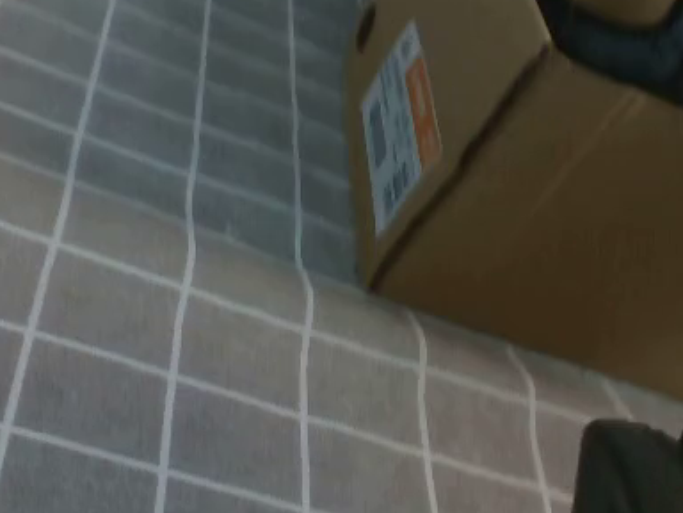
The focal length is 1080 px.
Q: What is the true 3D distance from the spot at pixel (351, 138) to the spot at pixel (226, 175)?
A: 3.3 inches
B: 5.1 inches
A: A
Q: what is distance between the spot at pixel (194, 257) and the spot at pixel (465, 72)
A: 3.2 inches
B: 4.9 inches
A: B
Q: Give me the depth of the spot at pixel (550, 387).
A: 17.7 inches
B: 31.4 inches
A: A
